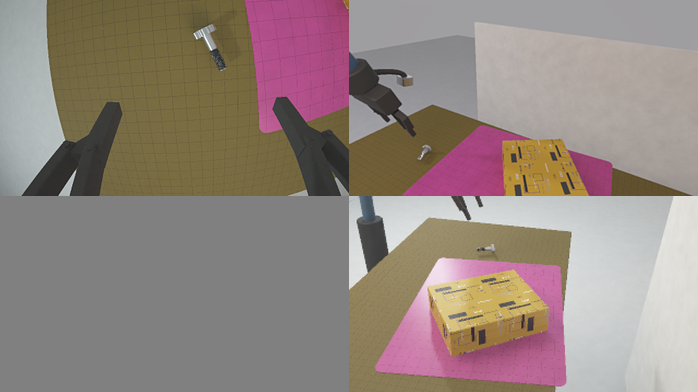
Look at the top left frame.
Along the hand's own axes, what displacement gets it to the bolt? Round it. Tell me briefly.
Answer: Shift 1 inch to the right, 0 inches up and 4 inches forward.
